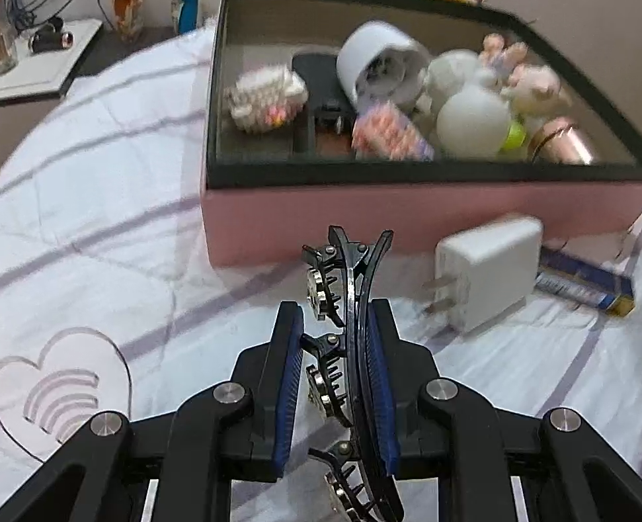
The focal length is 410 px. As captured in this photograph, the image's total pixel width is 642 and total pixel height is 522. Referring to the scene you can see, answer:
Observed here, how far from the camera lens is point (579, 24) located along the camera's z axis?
1.149 meters

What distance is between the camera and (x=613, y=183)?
0.186m

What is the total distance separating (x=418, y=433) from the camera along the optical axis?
0.234 feet

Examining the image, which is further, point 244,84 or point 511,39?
point 511,39

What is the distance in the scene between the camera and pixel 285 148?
0.221m

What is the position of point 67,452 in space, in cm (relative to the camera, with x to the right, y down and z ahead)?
(-4.6, 3.6, 5.8)

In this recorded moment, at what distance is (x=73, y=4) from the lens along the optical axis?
2.727 feet

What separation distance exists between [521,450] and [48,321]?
172 mm

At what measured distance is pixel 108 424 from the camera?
0.219 feet

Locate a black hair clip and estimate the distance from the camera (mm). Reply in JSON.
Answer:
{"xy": [348, 304], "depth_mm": 116}

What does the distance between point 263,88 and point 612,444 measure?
0.849ft

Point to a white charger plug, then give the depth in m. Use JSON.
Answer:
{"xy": [487, 280], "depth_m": 0.163}

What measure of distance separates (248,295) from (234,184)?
1.97 inches

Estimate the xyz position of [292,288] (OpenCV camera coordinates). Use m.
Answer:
(-0.012, 0.012, 0.177)

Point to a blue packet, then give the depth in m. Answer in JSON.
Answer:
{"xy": [583, 287], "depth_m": 0.186}

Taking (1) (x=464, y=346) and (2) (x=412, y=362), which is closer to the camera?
(2) (x=412, y=362)

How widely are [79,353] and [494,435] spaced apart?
5.85 inches

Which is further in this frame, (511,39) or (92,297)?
(511,39)

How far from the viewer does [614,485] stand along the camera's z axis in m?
0.049

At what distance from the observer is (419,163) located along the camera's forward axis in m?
0.153
